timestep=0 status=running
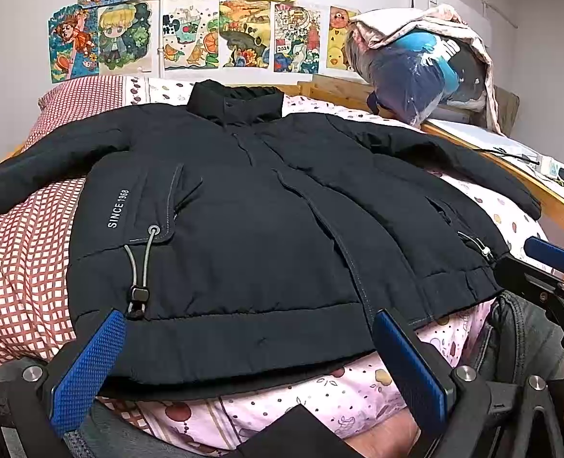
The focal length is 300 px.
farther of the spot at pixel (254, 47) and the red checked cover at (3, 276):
The spot at pixel (254, 47)
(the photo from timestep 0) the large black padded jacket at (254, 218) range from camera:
23.7 cm
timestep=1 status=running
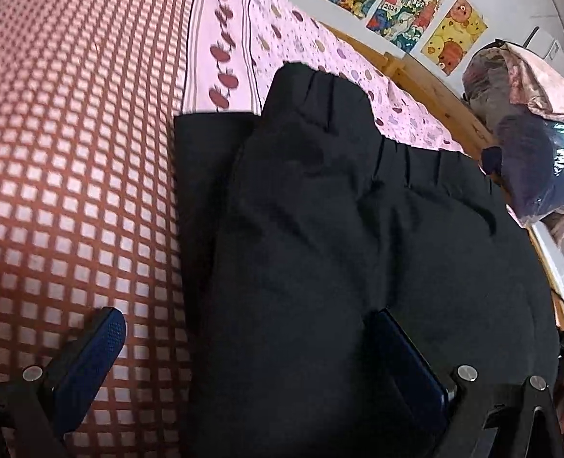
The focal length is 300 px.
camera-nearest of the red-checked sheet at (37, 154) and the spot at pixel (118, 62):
The red-checked sheet at (37, 154)
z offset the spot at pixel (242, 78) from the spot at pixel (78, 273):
14.0 cm
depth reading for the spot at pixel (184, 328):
11.6 cm
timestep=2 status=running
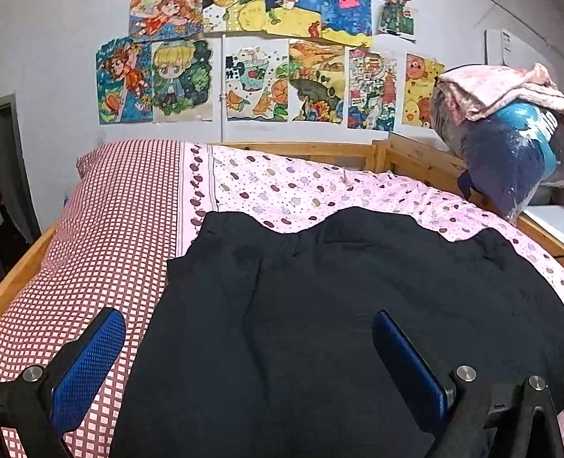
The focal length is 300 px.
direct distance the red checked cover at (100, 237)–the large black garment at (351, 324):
34.2 cm
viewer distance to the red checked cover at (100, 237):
35.4 cm
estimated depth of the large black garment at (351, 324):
19.0 cm
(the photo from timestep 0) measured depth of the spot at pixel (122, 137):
38.3 cm
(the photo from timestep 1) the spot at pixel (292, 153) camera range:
11.9 cm
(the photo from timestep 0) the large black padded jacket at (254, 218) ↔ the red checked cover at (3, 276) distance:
23.1 cm
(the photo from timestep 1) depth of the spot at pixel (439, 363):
7.5 cm
